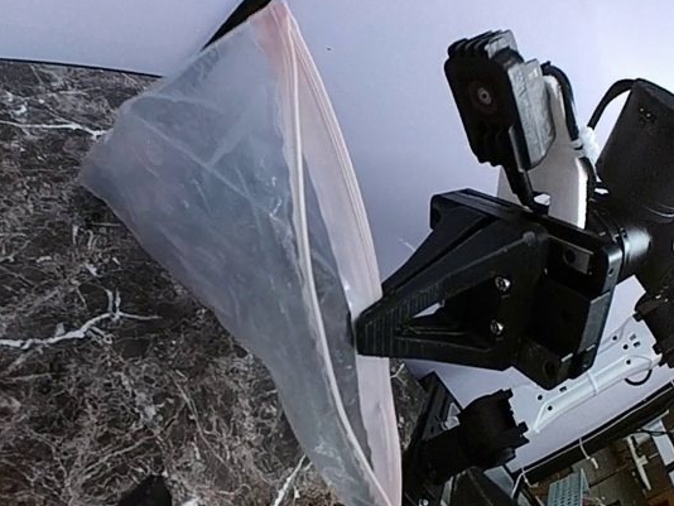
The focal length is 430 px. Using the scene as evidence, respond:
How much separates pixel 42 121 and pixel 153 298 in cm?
24.9

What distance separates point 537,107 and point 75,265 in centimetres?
36.0

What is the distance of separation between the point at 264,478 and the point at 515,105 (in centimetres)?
34.6

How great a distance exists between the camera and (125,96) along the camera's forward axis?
0.552 meters

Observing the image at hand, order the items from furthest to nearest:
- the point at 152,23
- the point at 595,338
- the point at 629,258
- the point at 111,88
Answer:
the point at 152,23, the point at 111,88, the point at 629,258, the point at 595,338

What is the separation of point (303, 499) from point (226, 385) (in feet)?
0.429

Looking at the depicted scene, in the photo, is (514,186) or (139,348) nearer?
(514,186)

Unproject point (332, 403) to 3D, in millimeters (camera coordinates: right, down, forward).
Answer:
(-1, 60, 168)

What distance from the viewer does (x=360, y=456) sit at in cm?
17.1

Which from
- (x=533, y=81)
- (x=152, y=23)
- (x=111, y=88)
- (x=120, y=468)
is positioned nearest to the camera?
(x=533, y=81)

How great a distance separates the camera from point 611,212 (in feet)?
0.667

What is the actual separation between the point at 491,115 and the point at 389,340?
97 millimetres

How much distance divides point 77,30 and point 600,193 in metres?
0.644

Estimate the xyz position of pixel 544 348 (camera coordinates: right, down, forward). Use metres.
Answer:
(0.091, 0.040, 0.170)

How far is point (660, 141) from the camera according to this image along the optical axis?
16.7 cm

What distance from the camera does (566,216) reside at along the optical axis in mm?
174

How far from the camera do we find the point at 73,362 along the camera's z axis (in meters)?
0.275

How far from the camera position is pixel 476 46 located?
144mm

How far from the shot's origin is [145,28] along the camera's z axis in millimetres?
584

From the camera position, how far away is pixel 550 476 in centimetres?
68.9

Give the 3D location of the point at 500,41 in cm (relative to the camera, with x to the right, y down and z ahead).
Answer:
(6.2, -7.8, 14.0)

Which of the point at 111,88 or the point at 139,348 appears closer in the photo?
the point at 139,348
